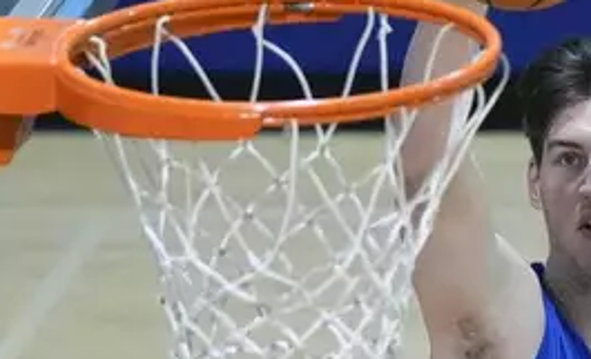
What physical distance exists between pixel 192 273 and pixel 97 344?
23.1 feet

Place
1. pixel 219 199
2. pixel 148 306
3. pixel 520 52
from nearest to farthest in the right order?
pixel 219 199, pixel 148 306, pixel 520 52

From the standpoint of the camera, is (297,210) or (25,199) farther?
(25,199)

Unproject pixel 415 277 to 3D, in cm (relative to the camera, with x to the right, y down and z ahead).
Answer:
(16, 13, 733)

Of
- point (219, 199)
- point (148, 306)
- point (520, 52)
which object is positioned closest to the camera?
point (219, 199)

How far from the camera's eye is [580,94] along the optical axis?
25.1 feet

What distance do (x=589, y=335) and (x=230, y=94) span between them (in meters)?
9.72

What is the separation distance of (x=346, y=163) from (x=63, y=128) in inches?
149

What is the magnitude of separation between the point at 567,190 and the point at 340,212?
1.49 ft

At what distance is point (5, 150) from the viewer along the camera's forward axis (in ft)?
24.0

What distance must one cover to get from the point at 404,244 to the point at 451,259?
0.29m

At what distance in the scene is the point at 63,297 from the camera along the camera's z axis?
49.2 ft

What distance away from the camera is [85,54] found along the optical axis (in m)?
7.31

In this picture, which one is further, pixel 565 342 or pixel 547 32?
pixel 547 32

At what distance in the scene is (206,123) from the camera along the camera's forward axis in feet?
21.7

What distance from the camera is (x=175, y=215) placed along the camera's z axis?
23.3ft

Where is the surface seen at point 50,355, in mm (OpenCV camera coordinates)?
(-613, 441, 14205)

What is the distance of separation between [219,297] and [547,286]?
72 centimetres

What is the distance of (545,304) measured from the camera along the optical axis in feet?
24.7

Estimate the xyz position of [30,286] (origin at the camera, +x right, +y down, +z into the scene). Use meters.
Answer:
(-0.71, 0.29, 15.15)

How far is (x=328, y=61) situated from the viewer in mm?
16940

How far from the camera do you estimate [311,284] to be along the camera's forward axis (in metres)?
7.53

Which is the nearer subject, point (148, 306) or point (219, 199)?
point (219, 199)
